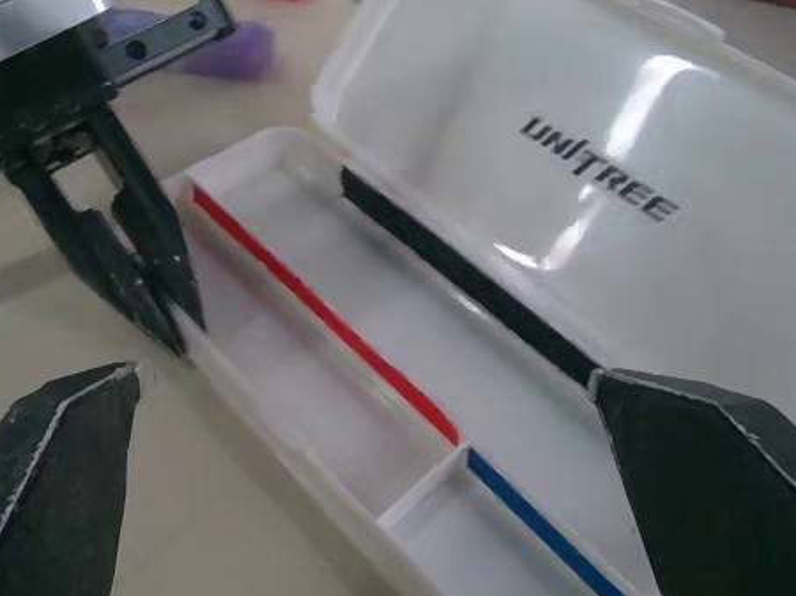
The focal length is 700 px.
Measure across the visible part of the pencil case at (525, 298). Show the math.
True size ~ 16.6 cm
Edges: (320, 507), (757, 64)
Size in pixels = sqrt((757 - 320)**2 + (507 - 64)**2) = 622 px
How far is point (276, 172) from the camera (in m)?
0.271
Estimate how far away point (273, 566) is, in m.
0.180
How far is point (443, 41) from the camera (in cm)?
23.4
